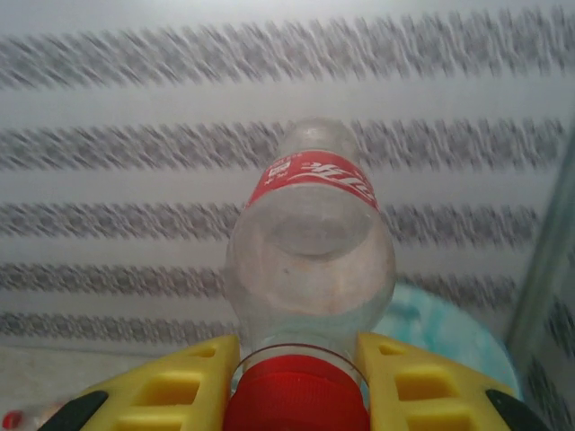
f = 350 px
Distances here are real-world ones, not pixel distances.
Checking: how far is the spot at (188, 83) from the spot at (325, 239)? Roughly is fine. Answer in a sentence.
I get 0.48 m.
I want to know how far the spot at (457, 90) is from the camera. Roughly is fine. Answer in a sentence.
The spot at (457, 90) sits about 0.48 m away.
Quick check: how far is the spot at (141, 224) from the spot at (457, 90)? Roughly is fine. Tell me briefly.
Somewhere around 0.56 m.
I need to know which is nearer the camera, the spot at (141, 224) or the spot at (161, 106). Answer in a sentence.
The spot at (161, 106) is nearer the lens.
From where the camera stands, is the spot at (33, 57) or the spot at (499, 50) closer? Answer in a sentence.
The spot at (499, 50) is nearer the lens.
